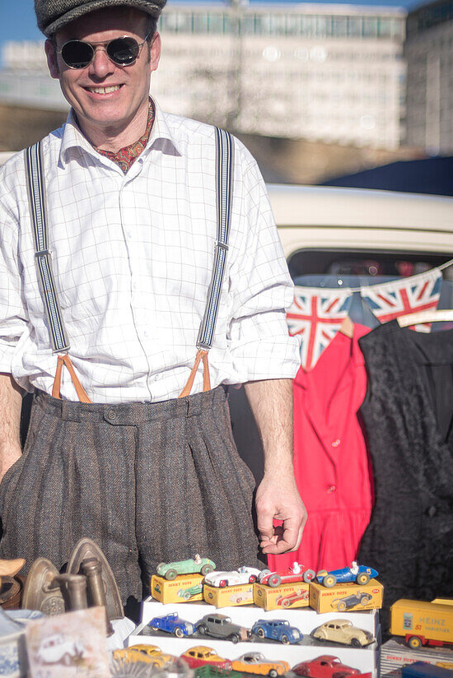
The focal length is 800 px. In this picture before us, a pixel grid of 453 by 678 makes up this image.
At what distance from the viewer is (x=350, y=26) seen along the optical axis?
46.1 meters

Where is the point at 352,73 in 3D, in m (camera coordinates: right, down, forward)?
(7.62, -16.00, 48.54)

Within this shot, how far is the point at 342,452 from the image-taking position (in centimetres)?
276

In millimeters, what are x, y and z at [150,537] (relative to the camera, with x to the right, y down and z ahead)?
(-176, 461, 1830)

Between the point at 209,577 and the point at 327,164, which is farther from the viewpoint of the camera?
the point at 327,164

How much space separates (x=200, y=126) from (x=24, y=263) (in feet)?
1.90

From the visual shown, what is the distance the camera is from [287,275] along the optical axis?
2.04m

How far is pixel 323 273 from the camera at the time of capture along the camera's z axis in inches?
144

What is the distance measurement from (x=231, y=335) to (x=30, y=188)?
616 mm

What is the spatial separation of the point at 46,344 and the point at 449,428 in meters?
1.52

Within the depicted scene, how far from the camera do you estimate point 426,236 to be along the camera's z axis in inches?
116

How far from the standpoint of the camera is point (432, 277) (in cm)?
290

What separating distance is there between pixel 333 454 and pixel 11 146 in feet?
23.6

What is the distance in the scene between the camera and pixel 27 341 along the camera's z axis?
6.44ft

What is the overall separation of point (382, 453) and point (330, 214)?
88cm

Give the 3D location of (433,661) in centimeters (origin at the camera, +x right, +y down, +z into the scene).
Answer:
(33, 51, 125)

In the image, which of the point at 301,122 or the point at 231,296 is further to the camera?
the point at 301,122

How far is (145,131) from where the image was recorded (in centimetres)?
201

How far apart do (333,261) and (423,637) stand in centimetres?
238

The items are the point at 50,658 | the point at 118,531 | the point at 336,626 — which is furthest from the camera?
the point at 118,531

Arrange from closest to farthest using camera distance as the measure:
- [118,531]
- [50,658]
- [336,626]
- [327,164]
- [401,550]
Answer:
[50,658] → [336,626] → [118,531] → [401,550] → [327,164]

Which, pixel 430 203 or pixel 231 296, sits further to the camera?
pixel 430 203

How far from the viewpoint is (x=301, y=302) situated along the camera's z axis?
289 cm
